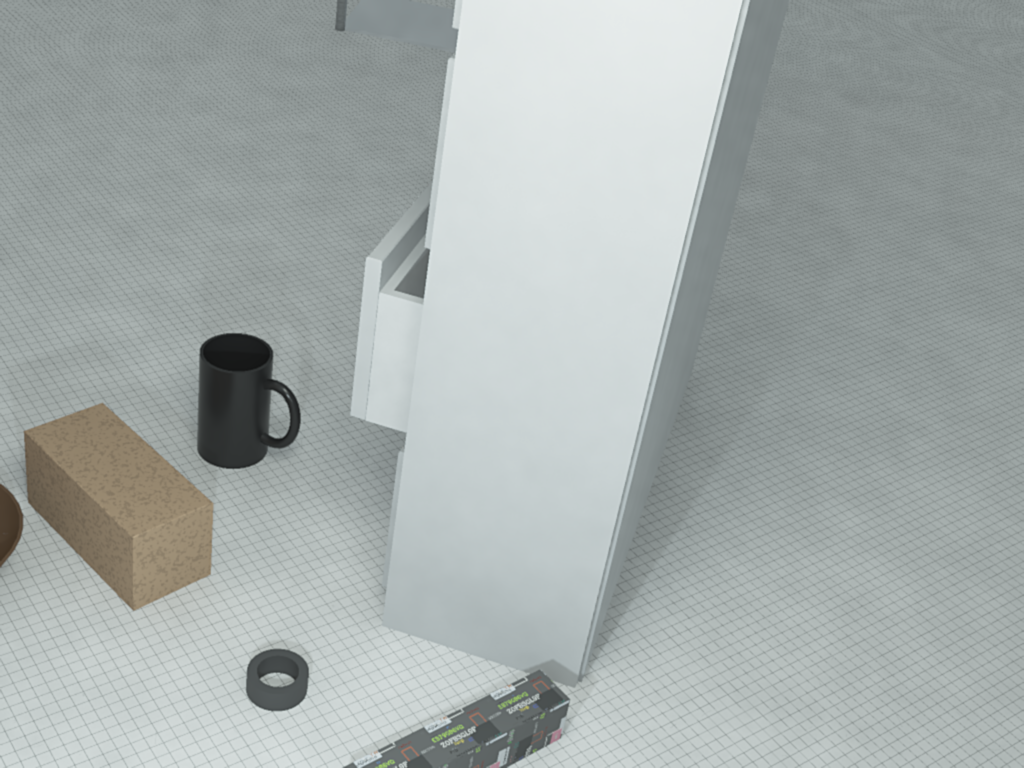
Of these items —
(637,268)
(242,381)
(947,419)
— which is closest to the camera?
(637,268)

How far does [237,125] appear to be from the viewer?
1887mm

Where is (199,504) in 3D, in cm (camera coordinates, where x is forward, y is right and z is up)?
(112.9, -25.0, -9.6)

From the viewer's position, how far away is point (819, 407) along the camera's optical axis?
1526 mm

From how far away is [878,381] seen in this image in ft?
5.209

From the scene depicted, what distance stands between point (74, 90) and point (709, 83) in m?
1.290

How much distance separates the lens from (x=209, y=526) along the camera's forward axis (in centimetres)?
114.5

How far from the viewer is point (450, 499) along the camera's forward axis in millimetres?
1069

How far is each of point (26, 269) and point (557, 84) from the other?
2.797 ft

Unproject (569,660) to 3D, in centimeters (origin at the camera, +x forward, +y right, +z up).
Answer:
(111.9, 4.5, -21.9)

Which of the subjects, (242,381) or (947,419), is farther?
(947,419)

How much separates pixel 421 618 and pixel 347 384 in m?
0.360

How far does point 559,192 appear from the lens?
0.911m

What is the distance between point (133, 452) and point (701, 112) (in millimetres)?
575

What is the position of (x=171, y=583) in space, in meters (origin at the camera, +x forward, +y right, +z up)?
(1.147, -0.276, -0.162)

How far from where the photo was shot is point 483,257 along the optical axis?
3.124 feet

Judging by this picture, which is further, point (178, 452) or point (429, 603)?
point (178, 452)

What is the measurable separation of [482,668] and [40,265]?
723 millimetres

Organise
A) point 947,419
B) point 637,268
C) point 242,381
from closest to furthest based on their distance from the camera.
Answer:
1. point 637,268
2. point 242,381
3. point 947,419

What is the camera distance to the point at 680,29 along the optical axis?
32.84 inches

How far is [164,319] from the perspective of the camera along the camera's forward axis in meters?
1.481

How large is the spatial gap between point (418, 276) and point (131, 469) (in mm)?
290
